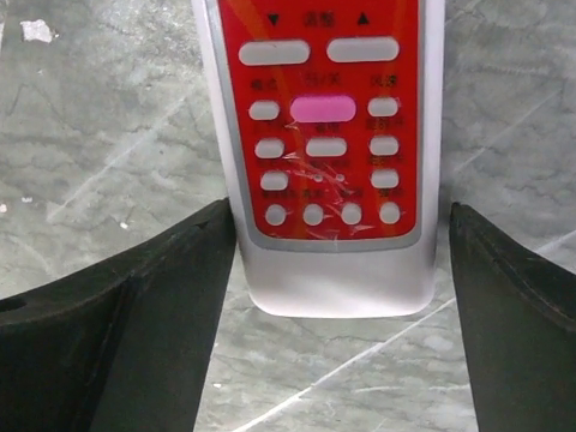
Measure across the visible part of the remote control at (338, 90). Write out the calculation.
True size ≈ 5.2 cm
Edges: (209, 90), (441, 90)
Apparent size = 441 − 209 = 232 px
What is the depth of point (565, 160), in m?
0.142
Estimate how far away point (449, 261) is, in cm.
16.0
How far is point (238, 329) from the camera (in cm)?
17.7
